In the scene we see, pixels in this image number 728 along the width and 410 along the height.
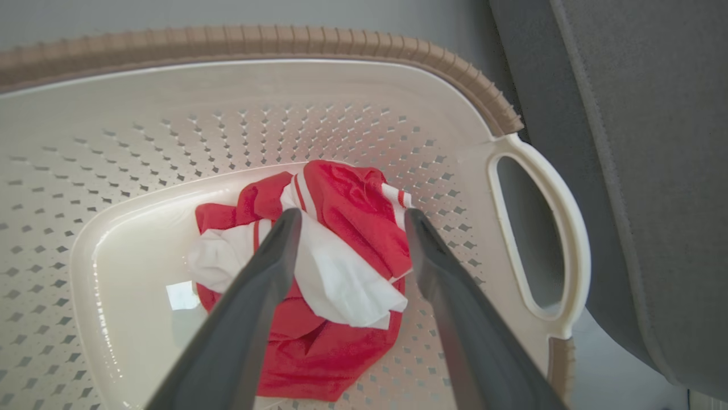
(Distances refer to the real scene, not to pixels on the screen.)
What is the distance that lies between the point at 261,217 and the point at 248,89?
10.2cm

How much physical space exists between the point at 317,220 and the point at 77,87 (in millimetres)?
121

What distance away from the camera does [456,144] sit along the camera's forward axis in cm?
16.6

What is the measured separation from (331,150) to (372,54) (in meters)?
0.09

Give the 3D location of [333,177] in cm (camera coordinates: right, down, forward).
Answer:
(-1.9, -1.2, 17.6)

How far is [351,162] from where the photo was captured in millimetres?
226

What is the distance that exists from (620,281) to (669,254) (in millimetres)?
50

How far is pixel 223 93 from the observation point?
0.438 ft

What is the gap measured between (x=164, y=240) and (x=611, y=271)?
384 millimetres

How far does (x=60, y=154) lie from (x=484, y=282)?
0.24 m

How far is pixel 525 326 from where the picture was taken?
0.16m

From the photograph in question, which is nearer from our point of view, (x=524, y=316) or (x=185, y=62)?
(x=185, y=62)

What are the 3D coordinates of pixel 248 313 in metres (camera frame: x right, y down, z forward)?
(-0.028, 0.028, 0.066)

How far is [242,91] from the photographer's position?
137 mm

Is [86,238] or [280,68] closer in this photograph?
[280,68]

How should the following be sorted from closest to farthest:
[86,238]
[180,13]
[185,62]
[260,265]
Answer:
[260,265] → [185,62] → [86,238] → [180,13]

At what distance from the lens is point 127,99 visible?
11.4 cm

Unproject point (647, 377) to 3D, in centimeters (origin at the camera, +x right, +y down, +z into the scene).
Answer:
(44.8, 28.5, 40.8)

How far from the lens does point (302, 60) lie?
129 mm

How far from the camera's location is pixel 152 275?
0.21 meters

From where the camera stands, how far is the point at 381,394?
0.20 metres

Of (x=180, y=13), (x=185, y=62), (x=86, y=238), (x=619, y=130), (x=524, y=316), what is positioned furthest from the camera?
(x=180, y=13)
